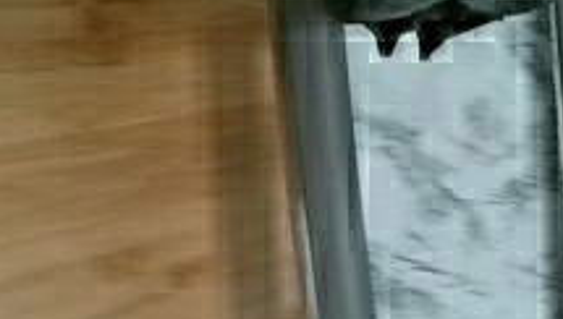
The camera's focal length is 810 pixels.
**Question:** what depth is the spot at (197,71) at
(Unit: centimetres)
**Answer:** 20.7 cm, roughly.

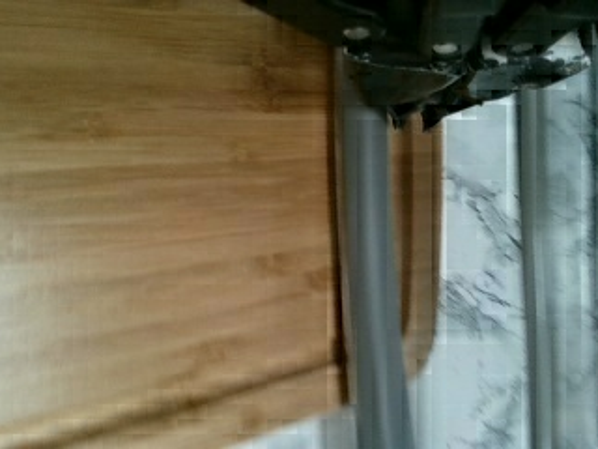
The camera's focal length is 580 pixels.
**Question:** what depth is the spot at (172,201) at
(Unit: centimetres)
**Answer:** 16.4 cm, roughly.

